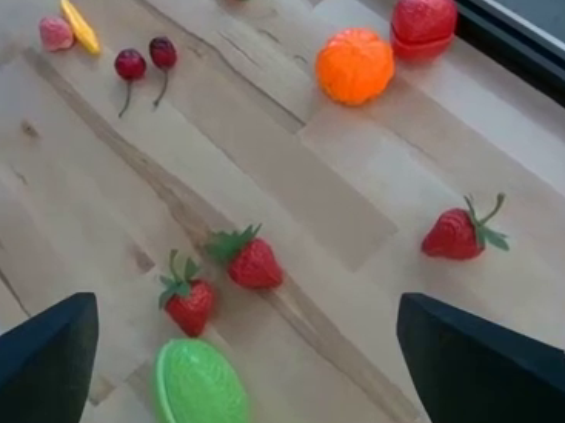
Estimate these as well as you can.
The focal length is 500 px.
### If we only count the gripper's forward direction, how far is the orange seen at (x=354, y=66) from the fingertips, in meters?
0.251 meters

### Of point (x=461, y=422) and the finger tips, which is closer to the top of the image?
the finger tips

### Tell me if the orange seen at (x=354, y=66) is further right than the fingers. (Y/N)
Y

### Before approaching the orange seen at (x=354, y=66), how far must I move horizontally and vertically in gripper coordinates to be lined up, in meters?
right by 0.081 meters; up by 0.039 meters

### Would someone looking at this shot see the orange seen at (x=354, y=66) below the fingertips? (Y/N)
N

